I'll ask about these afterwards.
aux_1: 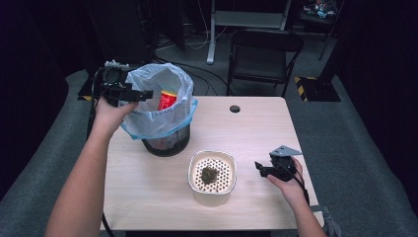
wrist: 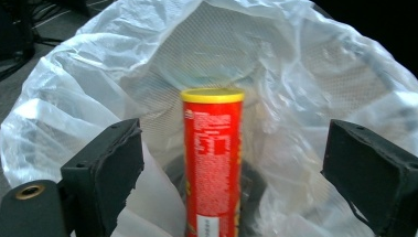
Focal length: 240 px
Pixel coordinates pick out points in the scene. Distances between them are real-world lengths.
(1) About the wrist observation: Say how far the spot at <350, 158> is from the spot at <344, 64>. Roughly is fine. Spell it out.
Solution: five inches
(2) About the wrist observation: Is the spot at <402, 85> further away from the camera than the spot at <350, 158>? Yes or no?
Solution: yes
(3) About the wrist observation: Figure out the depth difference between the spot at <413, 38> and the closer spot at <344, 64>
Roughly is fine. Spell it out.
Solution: thirteen inches
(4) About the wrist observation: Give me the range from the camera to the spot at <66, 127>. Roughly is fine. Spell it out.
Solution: six inches
